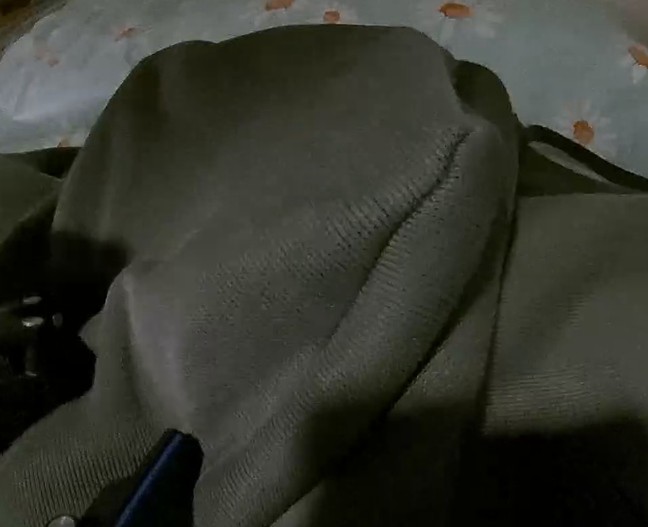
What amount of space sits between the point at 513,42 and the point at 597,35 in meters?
0.08

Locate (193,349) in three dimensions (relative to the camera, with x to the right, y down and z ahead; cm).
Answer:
(-3.1, 2.0, 9.5)

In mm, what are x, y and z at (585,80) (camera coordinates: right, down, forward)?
(179, -141, 237)

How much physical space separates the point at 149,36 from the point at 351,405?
1.180ft

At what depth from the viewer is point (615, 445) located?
0.265ft

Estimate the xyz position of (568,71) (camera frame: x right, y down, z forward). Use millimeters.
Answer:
(166, -146, 238)

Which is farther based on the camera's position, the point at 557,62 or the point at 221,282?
the point at 557,62

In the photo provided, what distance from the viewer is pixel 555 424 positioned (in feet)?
0.29

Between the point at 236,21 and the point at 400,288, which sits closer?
the point at 400,288

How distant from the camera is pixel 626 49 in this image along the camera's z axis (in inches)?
9.15

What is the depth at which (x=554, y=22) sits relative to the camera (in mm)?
246

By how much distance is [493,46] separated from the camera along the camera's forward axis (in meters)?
0.25

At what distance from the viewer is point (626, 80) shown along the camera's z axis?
23.1 cm

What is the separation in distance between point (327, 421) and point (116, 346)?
0.225ft

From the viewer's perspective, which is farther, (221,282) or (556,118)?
(556,118)

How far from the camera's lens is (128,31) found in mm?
316

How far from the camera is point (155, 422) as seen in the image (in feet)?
0.34

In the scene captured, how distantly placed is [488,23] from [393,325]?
0.888 feet

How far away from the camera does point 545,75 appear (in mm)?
243

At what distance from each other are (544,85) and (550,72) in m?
0.01

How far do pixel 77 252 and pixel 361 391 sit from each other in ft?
0.46
